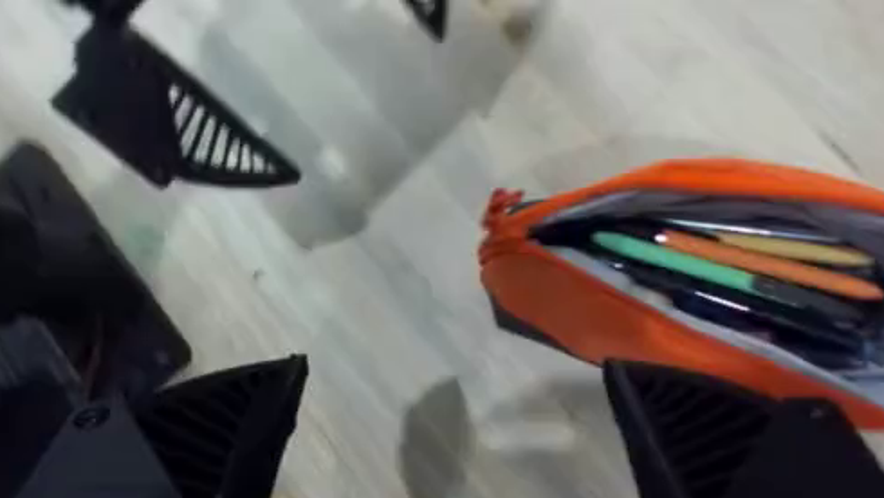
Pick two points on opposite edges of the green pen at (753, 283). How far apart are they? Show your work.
Actual size ≈ 13.8 cm
Endpoints: (592, 236), (860, 315)
Apparent size = √((860 − 592)² + (315 − 236)²) = 279 px
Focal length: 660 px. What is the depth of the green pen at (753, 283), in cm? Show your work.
Distance from the camera = focal length × actual size / apparent size = 660 × 13.8 / 279 = 32.6 cm
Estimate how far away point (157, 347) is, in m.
0.431
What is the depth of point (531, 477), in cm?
39.1
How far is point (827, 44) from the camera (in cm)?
37.7
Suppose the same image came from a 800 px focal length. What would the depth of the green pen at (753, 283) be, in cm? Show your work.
Distance from the camera = focal length × actual size / apparent size = 800 × 13.8 / 279 = 39.6 cm
